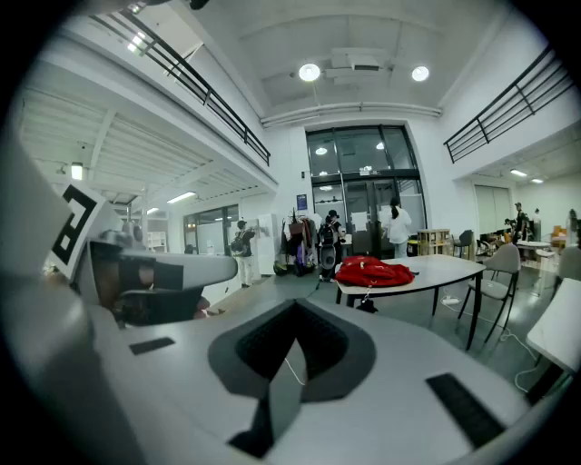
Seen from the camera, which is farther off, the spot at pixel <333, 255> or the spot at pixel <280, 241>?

The spot at pixel <280, 241>.

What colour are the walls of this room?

The walls are white.

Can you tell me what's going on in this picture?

It's a wide fisheye view of a bright, high-ceilinged indoor space with tables, chairs, a clothes rack, and a few people standing in the background near tall glass doors.

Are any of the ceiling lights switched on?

Yes, several are on.

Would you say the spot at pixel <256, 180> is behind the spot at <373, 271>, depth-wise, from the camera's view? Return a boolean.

True

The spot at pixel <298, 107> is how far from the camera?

343 centimeters.

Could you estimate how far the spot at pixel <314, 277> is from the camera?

300 centimeters.

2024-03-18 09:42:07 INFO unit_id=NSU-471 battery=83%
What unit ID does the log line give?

The unit ID is NSU-471.

